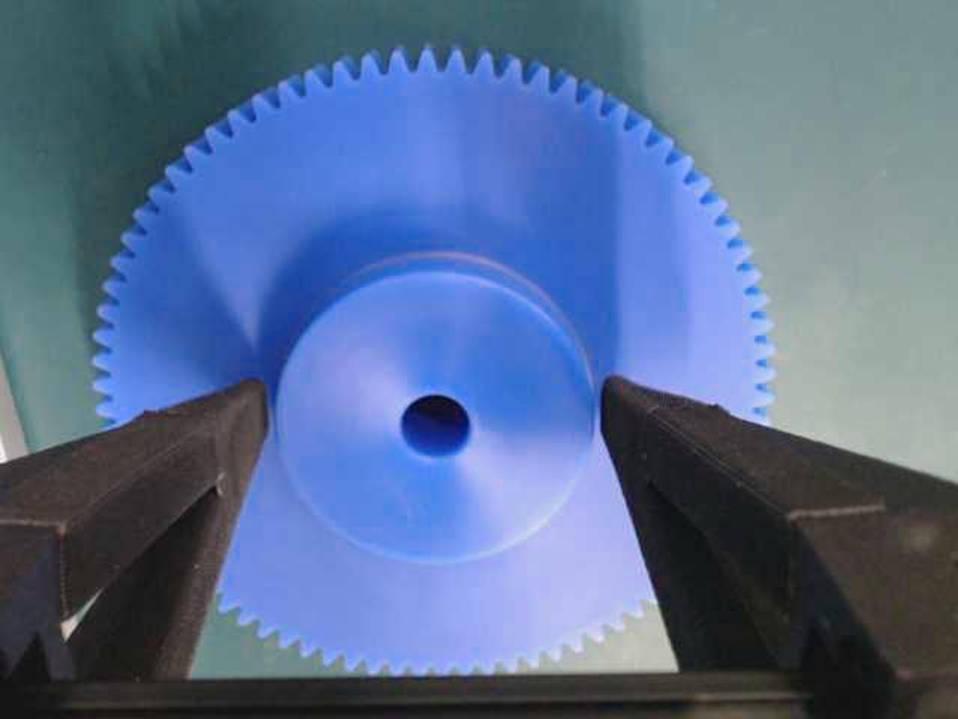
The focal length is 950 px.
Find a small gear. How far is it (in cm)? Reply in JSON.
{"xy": [436, 361], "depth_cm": 16.9}
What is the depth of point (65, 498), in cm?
10.7
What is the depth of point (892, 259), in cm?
18.8
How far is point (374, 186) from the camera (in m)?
0.167
